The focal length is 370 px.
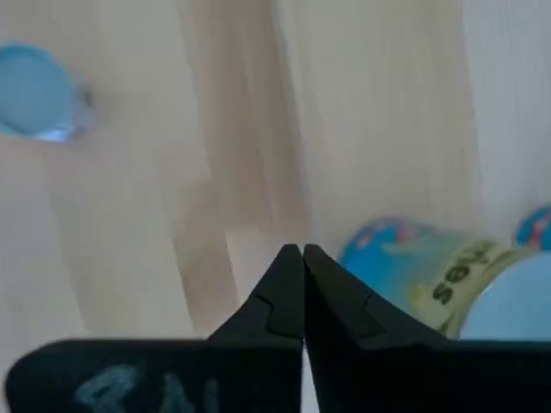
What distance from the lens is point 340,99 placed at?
0.656 ft

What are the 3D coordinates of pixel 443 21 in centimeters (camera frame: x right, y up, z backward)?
(9.4, 10.4, -20.9)

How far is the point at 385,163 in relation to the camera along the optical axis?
21.0 centimetres

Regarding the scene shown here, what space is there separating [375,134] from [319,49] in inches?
2.17

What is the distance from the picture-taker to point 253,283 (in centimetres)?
35.5

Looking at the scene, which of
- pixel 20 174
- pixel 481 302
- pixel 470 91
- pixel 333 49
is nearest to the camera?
pixel 481 302

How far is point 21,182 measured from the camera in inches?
11.76

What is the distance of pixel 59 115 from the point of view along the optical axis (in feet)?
0.835

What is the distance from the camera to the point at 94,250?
318 mm

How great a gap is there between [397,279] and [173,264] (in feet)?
0.781

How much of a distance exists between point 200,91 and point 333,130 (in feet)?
0.561

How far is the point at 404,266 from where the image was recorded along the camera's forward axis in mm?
148

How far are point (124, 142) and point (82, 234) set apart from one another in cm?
8.9

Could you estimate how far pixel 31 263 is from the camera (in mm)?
307

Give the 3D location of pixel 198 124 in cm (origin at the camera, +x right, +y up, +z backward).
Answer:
(-7.0, 7.4, -32.8)

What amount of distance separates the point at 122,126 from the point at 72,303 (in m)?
0.164

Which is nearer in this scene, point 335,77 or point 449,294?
point 449,294

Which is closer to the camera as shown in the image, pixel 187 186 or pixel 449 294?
pixel 449 294

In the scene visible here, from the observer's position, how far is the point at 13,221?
0.300 meters

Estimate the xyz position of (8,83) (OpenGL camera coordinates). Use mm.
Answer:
(-188, 87, -246)

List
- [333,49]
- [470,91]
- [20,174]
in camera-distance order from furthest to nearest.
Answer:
[20,174] → [470,91] → [333,49]

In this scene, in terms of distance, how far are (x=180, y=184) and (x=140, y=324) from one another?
0.135 metres
